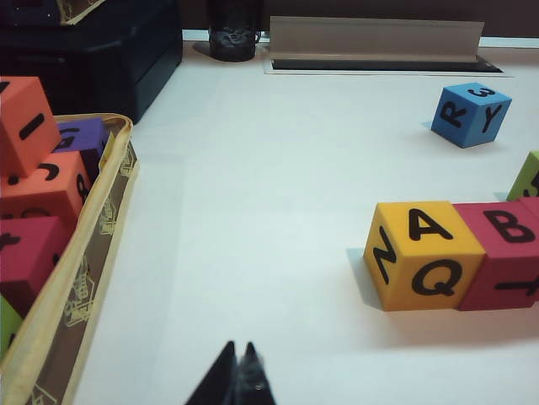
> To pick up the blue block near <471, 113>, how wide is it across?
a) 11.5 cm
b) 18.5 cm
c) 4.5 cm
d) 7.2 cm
d) 7.2 cm
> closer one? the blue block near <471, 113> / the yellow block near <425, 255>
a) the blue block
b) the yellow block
b) the yellow block
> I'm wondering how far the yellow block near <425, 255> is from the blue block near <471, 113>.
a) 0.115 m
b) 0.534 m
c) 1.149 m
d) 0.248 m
d) 0.248 m
